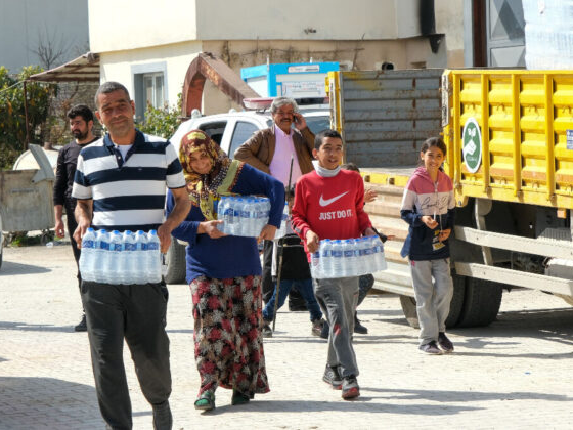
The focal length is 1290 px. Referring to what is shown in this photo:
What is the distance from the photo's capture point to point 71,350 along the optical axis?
31.9 ft

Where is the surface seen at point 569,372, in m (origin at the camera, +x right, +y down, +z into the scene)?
(1.80, 1.00, 8.22)

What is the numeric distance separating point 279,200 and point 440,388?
1.53 meters

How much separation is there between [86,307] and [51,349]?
3.85 m

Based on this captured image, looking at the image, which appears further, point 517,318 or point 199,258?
point 517,318

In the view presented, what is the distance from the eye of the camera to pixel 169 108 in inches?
961

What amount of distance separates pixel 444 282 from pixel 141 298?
357cm

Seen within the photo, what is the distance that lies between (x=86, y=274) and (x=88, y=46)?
3184cm

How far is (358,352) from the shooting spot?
926 centimetres

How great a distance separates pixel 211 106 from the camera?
23367 millimetres

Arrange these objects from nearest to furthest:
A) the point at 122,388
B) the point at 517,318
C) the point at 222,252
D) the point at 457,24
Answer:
the point at 122,388, the point at 222,252, the point at 517,318, the point at 457,24

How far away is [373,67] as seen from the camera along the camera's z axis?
2490cm

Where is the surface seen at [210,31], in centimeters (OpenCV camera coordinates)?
(-138, -332, 2338)

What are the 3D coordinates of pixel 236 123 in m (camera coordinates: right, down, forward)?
(-0.51, -0.94, 13.23)

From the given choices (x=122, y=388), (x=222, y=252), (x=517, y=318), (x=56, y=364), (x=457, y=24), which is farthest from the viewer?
(x=457, y=24)

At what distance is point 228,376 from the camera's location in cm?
744

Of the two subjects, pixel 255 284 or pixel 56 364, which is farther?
pixel 56 364

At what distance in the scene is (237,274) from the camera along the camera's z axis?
24.2 ft

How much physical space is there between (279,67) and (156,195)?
11940 millimetres

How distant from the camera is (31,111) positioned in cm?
2949

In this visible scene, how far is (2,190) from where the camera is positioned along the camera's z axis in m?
20.7

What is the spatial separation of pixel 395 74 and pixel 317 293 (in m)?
4.44

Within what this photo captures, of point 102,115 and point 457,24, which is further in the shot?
point 457,24
